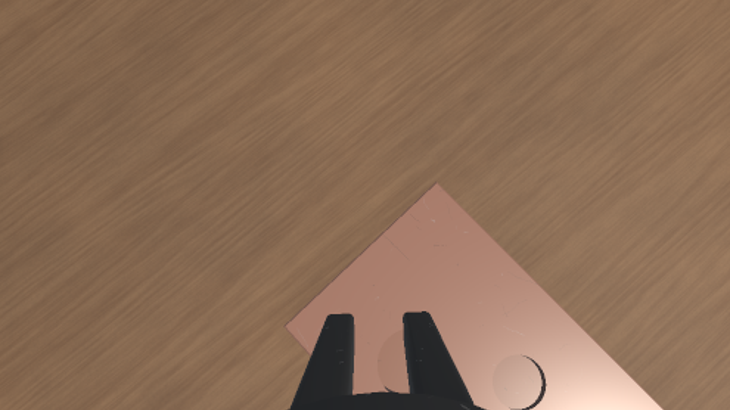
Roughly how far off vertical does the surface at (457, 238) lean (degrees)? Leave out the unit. 90
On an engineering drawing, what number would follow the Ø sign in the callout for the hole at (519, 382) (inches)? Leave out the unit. 0.6
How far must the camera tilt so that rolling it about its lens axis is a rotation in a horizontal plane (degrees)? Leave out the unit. 12
